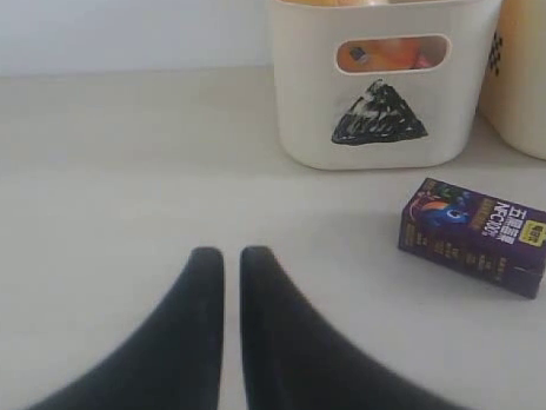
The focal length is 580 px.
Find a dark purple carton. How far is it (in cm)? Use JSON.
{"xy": [493, 239], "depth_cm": 35.6}
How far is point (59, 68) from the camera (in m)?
0.718
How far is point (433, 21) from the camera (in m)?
0.400
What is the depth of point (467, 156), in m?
0.495
